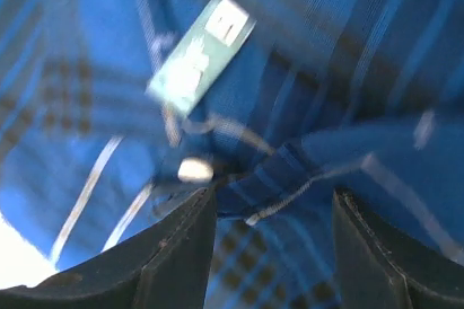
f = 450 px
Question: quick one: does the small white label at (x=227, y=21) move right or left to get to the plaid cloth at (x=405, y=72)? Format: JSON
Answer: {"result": "right"}

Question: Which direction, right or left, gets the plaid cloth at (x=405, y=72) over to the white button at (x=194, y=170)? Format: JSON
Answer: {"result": "left"}

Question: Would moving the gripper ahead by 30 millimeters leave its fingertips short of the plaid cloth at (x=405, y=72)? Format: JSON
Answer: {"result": false}

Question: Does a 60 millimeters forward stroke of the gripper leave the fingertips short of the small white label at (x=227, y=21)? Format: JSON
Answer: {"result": false}

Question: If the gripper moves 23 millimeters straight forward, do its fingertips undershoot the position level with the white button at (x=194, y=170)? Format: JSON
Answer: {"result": false}

